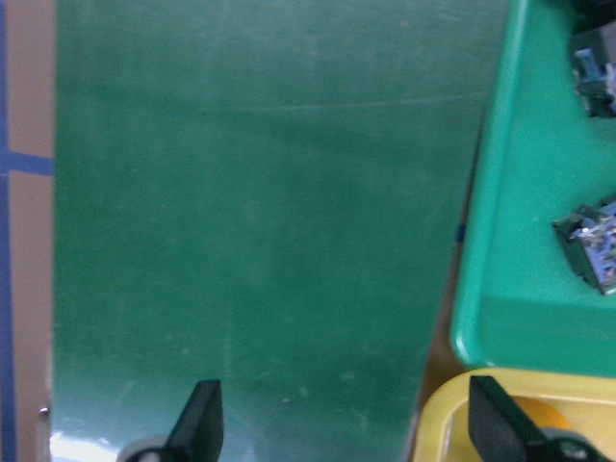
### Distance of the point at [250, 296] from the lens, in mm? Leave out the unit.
171

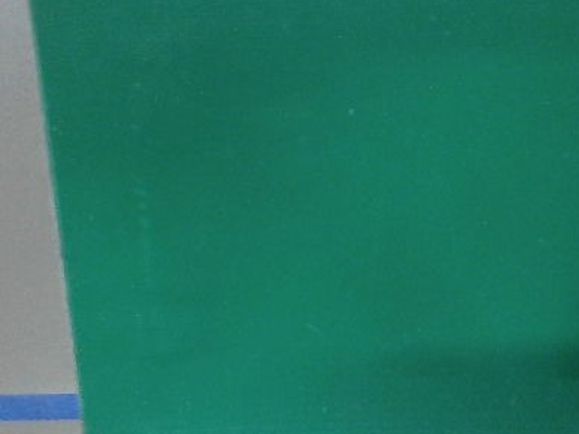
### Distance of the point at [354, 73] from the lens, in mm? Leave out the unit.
143

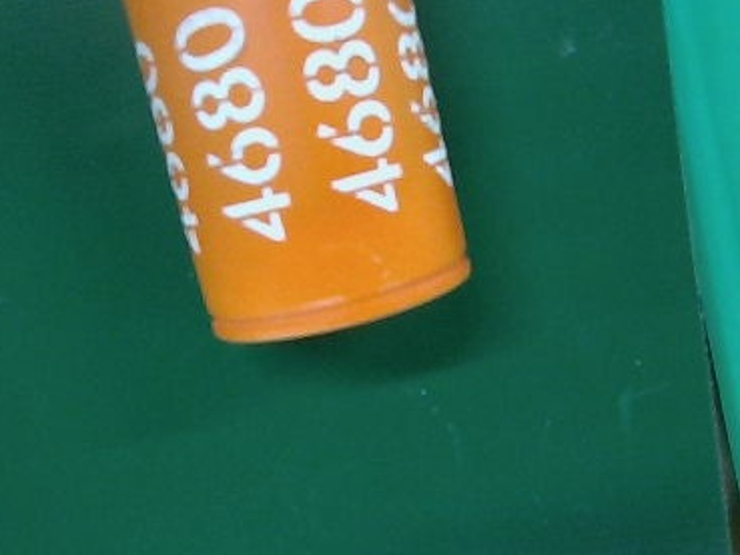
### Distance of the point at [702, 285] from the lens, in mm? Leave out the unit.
232

